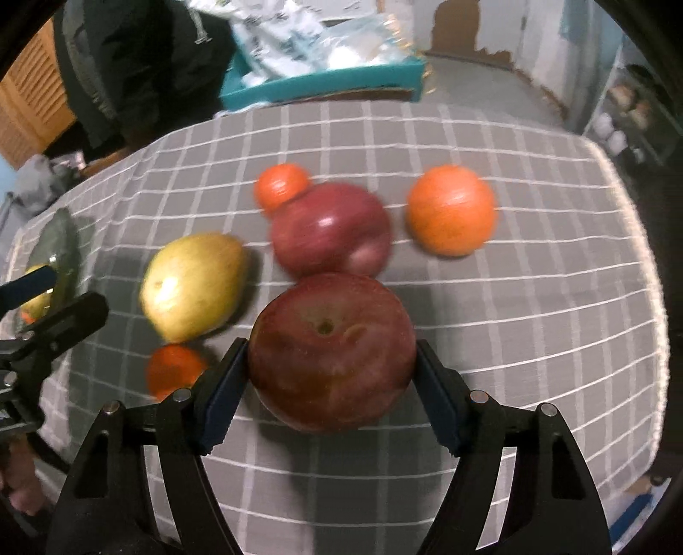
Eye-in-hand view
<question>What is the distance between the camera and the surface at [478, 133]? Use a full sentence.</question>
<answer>The estimated depth of the surface at [478, 133] from the camera is 204 mm.</answer>
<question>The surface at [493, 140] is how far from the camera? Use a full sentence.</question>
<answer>The surface at [493, 140] lies at roughly 201 mm from the camera.</answer>
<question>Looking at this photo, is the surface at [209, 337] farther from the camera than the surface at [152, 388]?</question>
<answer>yes</answer>
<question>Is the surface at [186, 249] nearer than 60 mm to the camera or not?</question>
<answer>no</answer>
